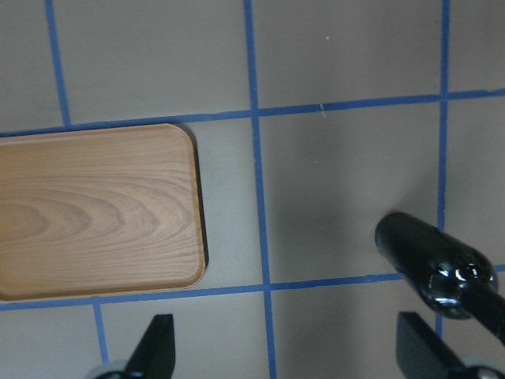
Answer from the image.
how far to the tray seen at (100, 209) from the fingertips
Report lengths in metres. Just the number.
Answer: 0.397
